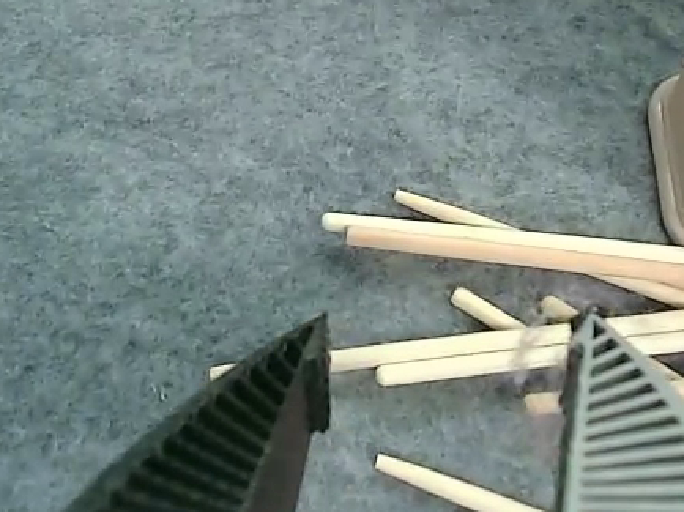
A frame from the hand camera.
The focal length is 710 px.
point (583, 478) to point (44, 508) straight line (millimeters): 143
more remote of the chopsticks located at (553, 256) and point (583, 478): chopsticks located at (553, 256)
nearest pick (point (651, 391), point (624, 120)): point (651, 391)
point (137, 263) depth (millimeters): 209
